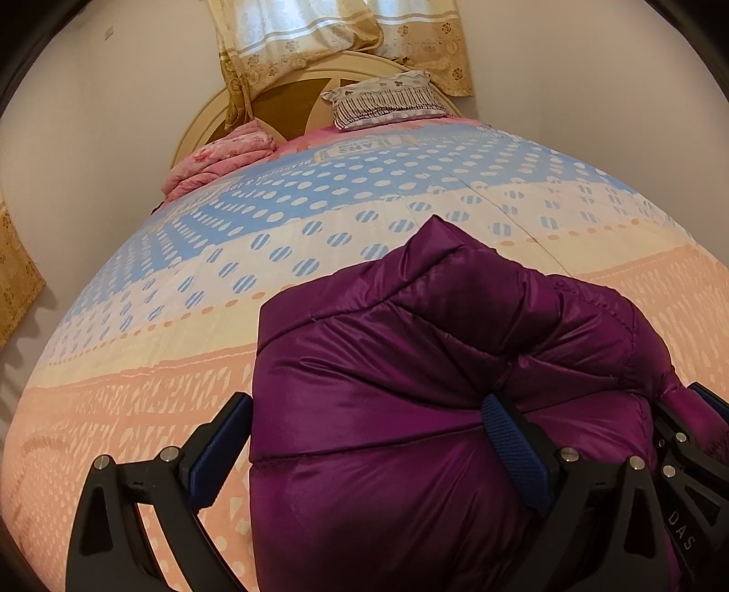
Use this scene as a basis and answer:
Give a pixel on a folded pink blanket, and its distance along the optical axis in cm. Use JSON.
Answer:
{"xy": [217, 155], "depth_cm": 96.6}

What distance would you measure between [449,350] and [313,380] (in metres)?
0.05

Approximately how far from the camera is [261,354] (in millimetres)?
109

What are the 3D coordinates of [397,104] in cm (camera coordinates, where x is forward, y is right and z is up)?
(107.3, 14.4, 101.3)

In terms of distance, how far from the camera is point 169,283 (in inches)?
13.19

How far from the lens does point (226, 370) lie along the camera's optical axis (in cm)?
20.0

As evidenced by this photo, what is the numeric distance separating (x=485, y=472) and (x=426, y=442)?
2.3cm

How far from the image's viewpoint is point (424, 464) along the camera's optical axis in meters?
0.08

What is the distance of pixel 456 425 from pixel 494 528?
4.1 cm

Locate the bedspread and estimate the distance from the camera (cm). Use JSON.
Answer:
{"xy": [136, 364], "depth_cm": 22.7}

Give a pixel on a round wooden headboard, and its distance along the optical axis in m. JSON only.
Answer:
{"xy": [291, 95], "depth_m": 1.148}

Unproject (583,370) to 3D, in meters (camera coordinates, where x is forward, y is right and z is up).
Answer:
(0.084, 0.084, -0.022)

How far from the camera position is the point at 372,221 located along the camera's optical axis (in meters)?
0.33

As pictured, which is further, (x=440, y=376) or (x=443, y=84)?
(x=443, y=84)

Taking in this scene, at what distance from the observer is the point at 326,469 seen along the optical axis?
77 mm

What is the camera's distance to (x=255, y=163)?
39.37 inches

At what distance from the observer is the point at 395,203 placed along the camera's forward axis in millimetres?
361

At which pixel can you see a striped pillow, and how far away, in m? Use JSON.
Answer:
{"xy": [387, 103], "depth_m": 1.066}

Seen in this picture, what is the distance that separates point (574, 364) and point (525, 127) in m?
1.97

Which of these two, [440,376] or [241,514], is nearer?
[440,376]
